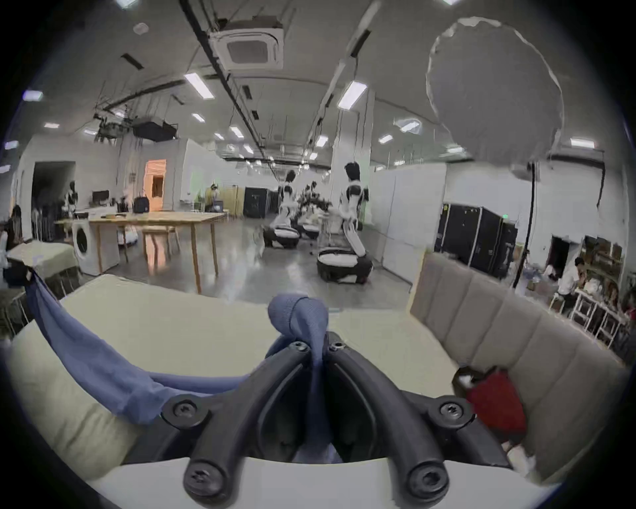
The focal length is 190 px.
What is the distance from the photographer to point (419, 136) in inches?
247.10

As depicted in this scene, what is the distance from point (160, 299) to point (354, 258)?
200.9 centimetres

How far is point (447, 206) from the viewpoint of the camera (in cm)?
340.8

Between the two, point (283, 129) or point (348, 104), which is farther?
point (283, 129)

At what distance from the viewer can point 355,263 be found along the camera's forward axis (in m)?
2.235

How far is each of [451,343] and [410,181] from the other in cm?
249.3

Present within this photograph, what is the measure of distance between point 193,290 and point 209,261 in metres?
0.958

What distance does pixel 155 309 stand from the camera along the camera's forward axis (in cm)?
61.7

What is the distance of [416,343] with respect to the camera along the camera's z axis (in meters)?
0.654

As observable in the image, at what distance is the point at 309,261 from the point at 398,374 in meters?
2.616

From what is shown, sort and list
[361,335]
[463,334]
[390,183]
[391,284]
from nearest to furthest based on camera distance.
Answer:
[463,334]
[361,335]
[391,284]
[390,183]

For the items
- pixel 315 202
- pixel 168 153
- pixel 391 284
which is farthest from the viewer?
pixel 168 153

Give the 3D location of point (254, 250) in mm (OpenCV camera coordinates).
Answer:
(-1180, -86, 3365)

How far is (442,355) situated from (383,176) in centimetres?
316.9

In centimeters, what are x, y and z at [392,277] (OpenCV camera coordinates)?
(113.3, 34.4, 272.1)

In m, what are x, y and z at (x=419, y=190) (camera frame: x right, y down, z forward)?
(1.410, -0.901, 2.290)

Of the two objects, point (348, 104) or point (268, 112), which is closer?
point (348, 104)

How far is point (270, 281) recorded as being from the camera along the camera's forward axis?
2.178 m

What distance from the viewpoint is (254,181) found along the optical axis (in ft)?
24.066

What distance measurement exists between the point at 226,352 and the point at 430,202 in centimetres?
257.4

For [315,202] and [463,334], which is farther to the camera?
[315,202]

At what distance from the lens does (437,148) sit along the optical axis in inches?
253.21

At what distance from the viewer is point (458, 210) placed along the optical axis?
3.121 metres
